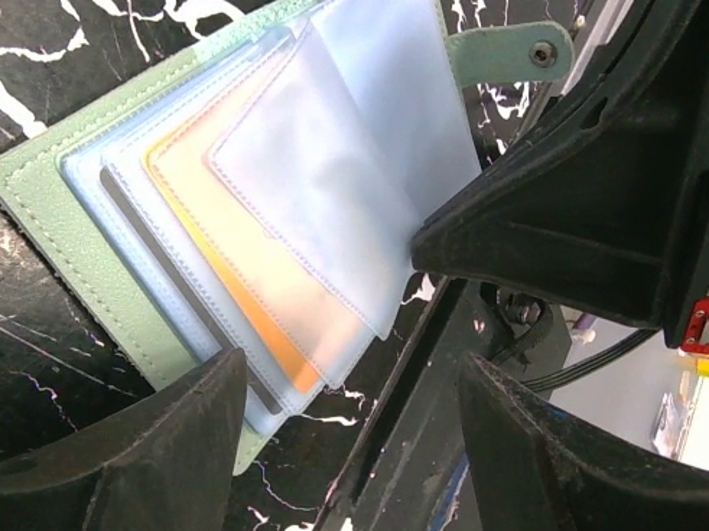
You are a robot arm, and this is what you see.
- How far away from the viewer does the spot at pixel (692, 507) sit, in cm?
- 4.5 cm
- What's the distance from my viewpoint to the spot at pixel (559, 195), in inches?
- 6.4 in
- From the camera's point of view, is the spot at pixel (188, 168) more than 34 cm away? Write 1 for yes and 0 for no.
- 0
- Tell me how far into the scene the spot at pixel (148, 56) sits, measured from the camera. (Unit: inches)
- 5.5 in
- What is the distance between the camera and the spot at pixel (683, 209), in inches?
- 5.5 in
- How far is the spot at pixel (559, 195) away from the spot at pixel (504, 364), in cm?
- 15.2 cm
